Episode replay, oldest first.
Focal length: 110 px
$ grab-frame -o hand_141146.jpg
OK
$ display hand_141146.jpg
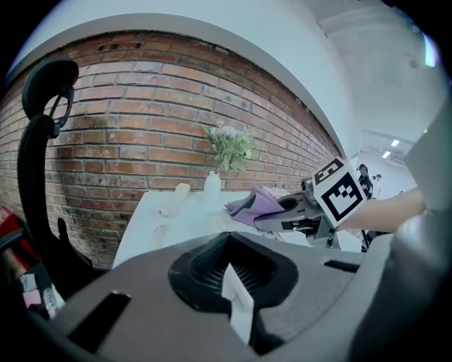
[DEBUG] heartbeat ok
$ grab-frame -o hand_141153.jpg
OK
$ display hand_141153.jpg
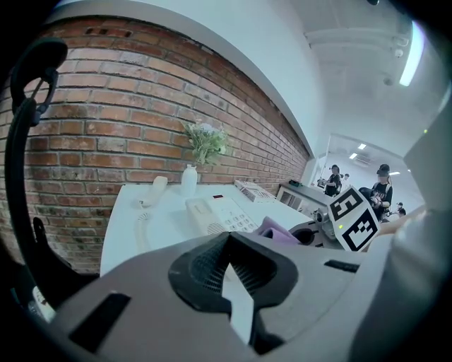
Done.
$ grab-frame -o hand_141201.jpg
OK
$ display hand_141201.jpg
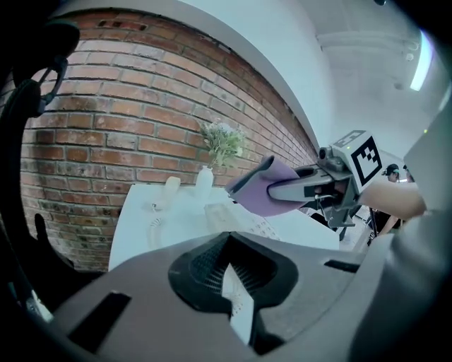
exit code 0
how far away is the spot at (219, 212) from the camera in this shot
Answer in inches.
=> 9.7
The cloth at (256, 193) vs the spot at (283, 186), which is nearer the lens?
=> spot at (283, 186)
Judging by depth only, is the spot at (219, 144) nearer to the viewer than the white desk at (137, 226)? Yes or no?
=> No.
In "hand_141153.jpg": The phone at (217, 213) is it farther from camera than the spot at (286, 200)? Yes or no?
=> No.
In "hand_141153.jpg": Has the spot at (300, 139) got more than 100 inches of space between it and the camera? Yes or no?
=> No.
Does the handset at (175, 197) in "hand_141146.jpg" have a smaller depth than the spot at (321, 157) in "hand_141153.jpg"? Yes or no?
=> Yes.
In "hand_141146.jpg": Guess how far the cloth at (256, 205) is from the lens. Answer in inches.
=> 7.6
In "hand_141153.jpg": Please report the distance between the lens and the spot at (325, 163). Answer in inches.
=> 154.6
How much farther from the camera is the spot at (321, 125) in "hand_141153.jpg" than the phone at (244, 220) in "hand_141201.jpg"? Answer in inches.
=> 53.9
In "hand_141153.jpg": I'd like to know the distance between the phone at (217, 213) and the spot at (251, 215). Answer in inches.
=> 7.7
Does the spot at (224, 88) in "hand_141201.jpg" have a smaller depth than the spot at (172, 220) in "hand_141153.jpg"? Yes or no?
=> No.
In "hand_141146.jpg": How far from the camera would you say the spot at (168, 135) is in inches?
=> 14.5
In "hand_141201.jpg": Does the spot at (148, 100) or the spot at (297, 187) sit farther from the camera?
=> spot at (148, 100)
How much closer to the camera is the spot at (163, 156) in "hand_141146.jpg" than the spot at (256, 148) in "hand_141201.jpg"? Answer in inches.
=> 10.6
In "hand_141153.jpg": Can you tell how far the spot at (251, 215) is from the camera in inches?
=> 16.1
